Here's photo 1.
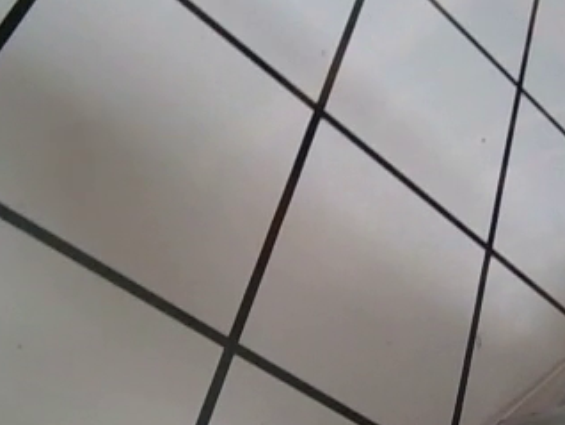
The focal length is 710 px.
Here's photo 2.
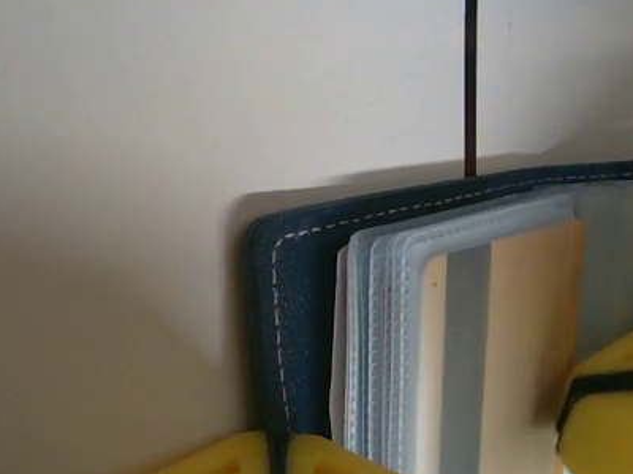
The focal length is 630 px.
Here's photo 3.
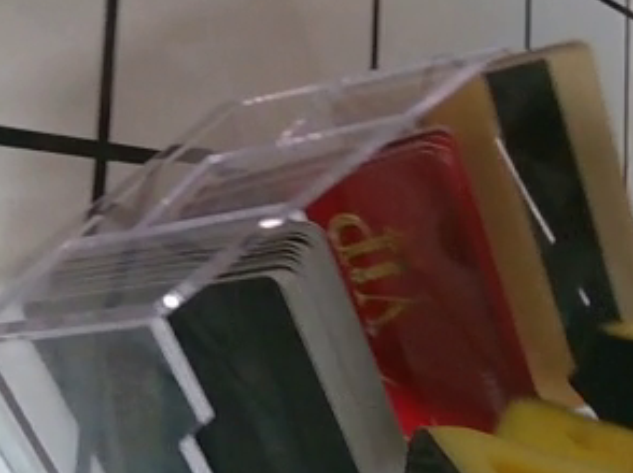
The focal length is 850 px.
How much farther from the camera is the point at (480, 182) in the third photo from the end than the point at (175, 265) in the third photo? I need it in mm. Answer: 165mm.
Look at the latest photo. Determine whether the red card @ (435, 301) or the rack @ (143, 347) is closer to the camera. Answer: The rack.
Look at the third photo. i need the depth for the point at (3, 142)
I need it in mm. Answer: 162mm.
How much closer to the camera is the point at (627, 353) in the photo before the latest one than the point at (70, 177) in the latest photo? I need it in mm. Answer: 44mm.
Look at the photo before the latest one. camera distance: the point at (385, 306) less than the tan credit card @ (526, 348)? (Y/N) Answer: Y.
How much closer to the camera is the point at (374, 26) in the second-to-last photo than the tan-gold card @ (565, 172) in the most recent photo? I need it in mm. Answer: 88mm.
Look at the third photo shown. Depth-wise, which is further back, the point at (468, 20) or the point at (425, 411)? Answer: The point at (468, 20).
